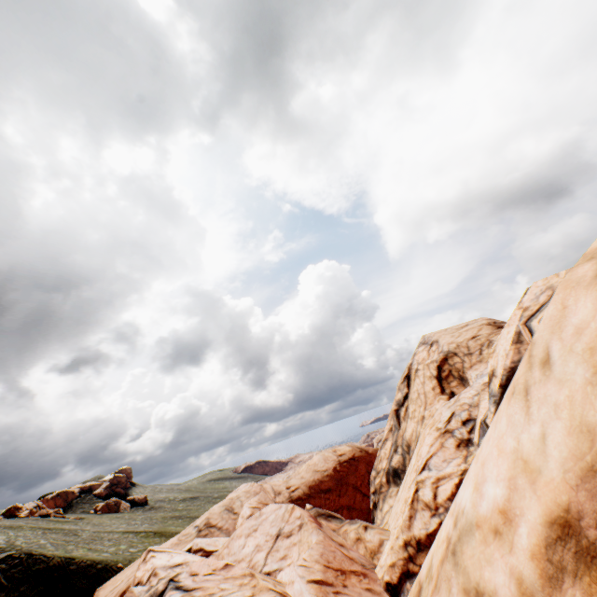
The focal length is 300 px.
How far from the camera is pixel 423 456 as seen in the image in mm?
12453

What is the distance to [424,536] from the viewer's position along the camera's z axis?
9938mm

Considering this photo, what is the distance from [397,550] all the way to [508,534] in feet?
40.6

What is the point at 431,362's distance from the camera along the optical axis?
17594mm

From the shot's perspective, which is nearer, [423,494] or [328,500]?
[423,494]

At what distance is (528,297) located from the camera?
7.54 meters

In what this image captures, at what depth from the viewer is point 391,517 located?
16.2 m

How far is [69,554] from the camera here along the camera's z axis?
29.7 m

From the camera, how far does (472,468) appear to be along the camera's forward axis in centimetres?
184

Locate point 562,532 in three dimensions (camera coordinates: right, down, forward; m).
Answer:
(0.90, 0.79, 1.01)

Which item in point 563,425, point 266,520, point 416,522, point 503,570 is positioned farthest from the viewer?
point 266,520

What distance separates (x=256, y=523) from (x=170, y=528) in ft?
218

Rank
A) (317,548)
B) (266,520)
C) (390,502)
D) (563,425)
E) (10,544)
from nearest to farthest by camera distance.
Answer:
(563,425), (317,548), (266,520), (390,502), (10,544)

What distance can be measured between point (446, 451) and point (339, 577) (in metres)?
5.89

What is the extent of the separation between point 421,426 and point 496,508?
1712cm

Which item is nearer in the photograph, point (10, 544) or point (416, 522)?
point (416, 522)

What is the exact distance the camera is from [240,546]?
1445 centimetres

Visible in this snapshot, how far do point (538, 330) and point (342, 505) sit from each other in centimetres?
2745

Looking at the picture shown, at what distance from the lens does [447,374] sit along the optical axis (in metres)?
16.3

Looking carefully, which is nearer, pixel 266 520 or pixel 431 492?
pixel 431 492

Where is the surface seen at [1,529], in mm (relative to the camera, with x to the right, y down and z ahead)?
(-51445, 39977, 51688)

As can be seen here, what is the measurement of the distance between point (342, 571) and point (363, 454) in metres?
17.1

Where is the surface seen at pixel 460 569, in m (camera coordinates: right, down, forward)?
(0.85, 1.43, 1.58)
